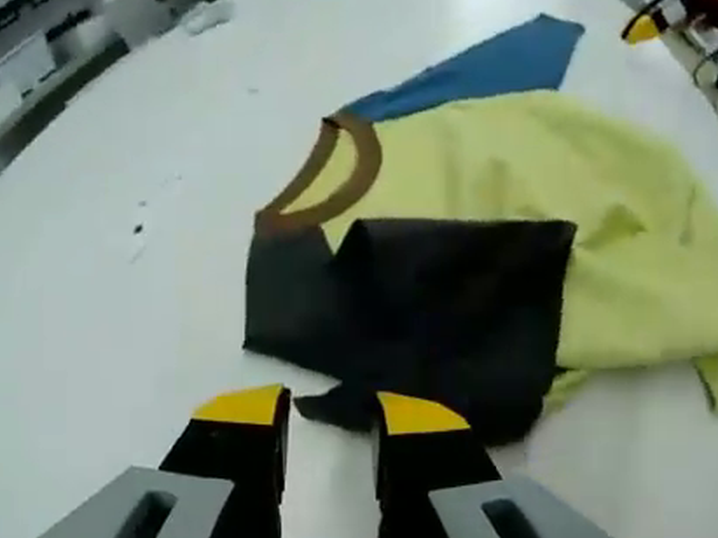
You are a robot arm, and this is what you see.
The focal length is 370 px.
If I'm looking through this camera, how far away is the long blue rectangular cloth template at [477, 72]?
=> Roughly 34.9 cm
how far away is the long blue rectangular cloth template at [477, 72] from the broad white counter at [84, 247]
=> Roughly 44.8 cm
Which has the larger distance to the camera, the spot at [324, 512] or the broad white counter at [84, 247]?
=> The broad white counter at [84, 247]
Distance of the spot at [442, 299] from the lens?
=> Roughly 18.1 cm
